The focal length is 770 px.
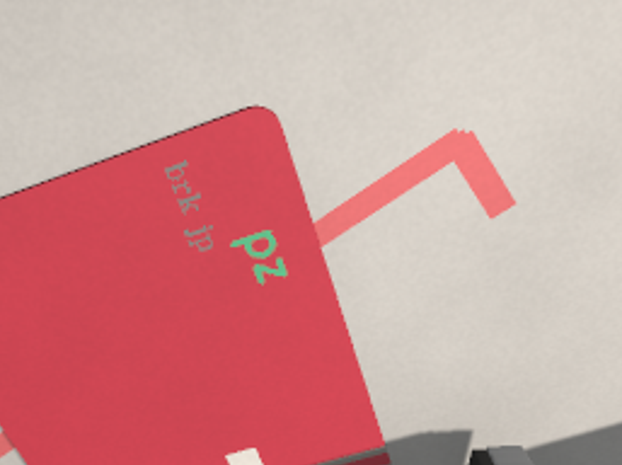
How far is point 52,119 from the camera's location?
0.090 m

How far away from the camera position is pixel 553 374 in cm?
11.7

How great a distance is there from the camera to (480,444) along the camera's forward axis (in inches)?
4.82

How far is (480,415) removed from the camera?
0.392ft

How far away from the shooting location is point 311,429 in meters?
0.116

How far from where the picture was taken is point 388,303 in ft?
0.355

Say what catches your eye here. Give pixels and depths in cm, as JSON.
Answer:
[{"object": "card", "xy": [173, 366], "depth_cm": 10.8}]

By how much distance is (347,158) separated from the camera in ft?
0.320
